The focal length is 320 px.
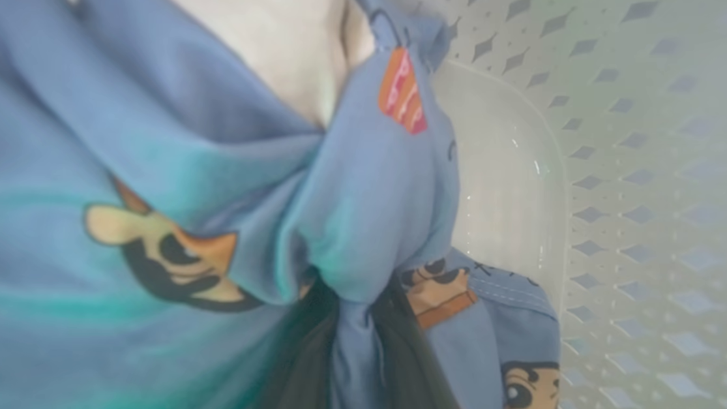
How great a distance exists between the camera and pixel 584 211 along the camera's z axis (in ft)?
0.350

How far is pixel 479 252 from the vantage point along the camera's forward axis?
115mm

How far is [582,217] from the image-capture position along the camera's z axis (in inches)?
4.22

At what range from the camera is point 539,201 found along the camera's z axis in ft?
0.369

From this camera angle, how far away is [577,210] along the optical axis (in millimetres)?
107

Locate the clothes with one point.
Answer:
[364, 210]

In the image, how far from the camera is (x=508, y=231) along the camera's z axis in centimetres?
11.4
